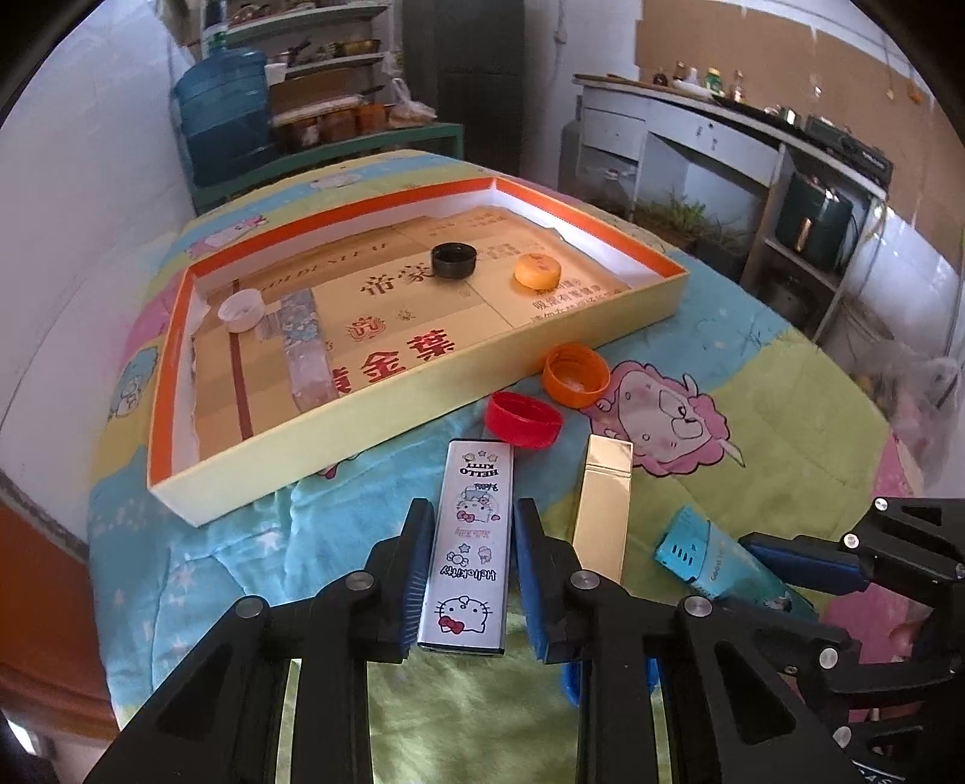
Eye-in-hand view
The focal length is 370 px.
**What's nearer the camera in this picture, the open orange cap at pixel 575,374 or the gold box at pixel 605,507? Format: JSON**
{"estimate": "gold box"}

**So which is further, the silver Hello Kitty box at pixel 470,550 or the orange lid? Format: JSON**
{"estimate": "orange lid"}

**Would a 5 centimeters slot accommodate the red cap at pixel 522,420 widthwise? Format: JSON**
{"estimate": true}

**Which object, the patterned box at pixel 304,344 or the white cap at pixel 242,308, has more distance to the camera? Format: JSON**
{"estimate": "white cap"}

